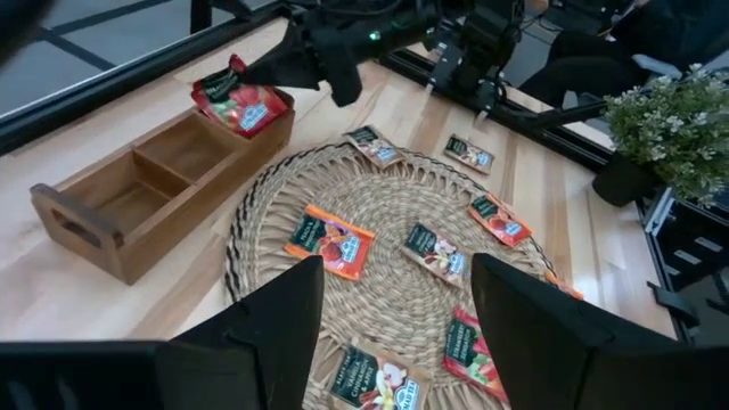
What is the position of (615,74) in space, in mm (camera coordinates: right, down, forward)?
(1153, -617, 1694)

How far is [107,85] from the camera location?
39.1cm

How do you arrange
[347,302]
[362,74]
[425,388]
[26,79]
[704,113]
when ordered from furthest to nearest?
[26,79] > [362,74] > [704,113] > [347,302] > [425,388]

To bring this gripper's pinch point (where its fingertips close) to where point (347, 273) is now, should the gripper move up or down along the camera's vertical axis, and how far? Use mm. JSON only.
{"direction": "down", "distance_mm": 43}

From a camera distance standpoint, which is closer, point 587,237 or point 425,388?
point 425,388

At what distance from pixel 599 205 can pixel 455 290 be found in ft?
1.190

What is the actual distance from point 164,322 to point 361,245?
18.2 centimetres

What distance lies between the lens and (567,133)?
672 millimetres

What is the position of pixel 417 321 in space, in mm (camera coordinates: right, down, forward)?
(46, 105, 340)

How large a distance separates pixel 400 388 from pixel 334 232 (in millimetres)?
155

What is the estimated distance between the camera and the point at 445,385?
1.012ft

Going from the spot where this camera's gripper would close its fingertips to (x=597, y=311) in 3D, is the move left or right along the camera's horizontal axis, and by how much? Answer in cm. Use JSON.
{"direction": "right", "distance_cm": 3.4}

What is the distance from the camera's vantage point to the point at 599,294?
0.449m

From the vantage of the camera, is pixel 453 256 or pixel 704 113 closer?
pixel 453 256

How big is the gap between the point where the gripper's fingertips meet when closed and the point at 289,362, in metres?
0.045

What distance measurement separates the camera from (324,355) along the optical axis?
0.967 feet

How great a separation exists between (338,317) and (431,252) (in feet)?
0.408

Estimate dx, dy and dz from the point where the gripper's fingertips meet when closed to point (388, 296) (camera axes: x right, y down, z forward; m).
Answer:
(0.011, 0.065, 0.238)

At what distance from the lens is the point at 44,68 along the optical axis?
1.560 metres

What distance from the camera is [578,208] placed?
1.829 ft

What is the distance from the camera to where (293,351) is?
0.078 meters

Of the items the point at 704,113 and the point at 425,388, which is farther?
the point at 704,113

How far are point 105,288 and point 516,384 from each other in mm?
306

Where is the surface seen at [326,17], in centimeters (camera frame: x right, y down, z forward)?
(-3.7, -17.2, 33.3)

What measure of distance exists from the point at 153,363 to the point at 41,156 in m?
0.410

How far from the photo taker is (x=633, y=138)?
51.2 cm

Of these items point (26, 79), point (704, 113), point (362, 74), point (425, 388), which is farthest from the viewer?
point (26, 79)
